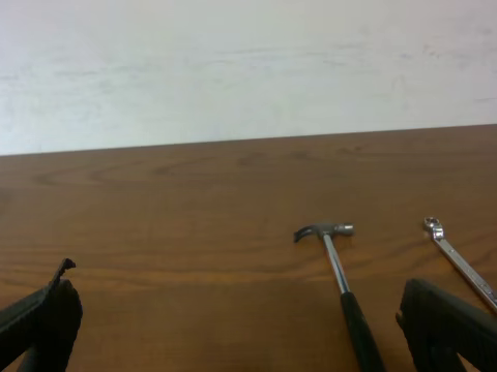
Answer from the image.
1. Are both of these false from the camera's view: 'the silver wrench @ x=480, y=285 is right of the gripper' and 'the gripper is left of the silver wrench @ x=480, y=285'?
no
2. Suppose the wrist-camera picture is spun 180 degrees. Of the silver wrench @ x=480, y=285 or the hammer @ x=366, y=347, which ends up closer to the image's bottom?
the silver wrench
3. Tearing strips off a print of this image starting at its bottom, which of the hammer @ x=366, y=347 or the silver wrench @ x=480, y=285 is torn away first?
the hammer
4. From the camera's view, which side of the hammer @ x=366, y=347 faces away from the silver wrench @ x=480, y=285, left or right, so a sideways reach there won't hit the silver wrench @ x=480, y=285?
left
